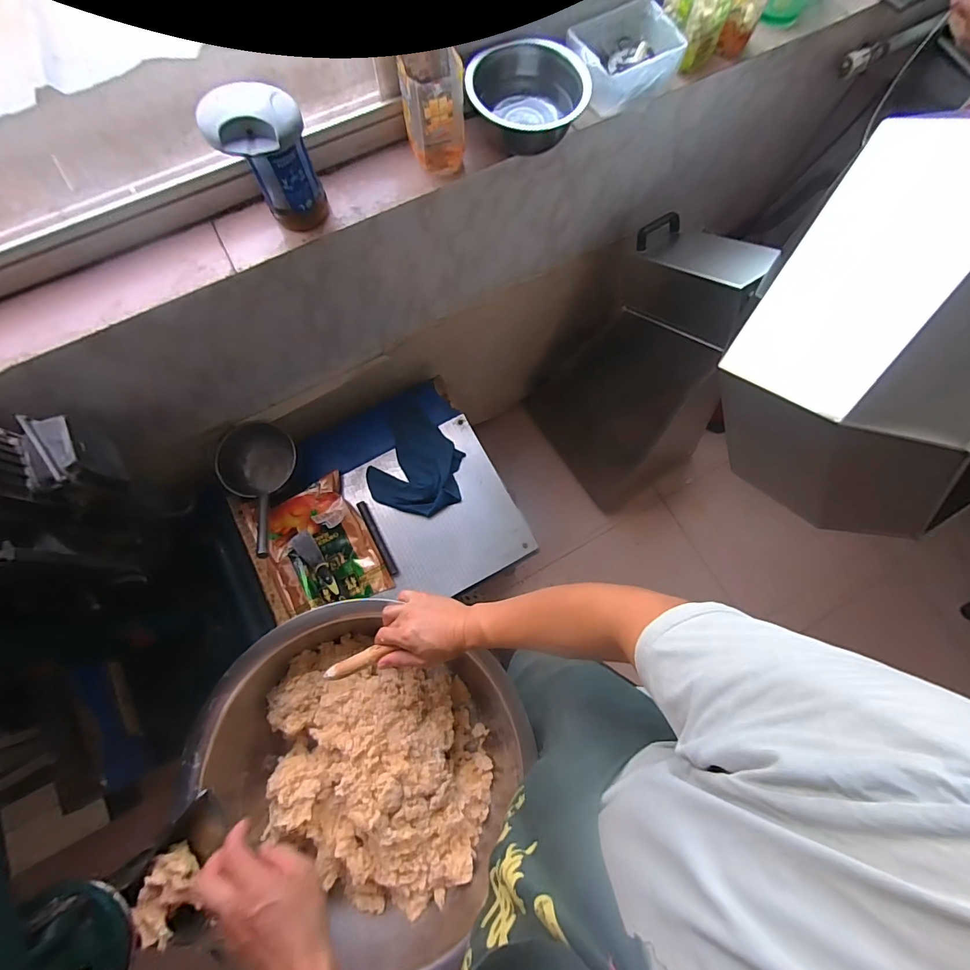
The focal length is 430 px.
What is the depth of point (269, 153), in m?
0.56
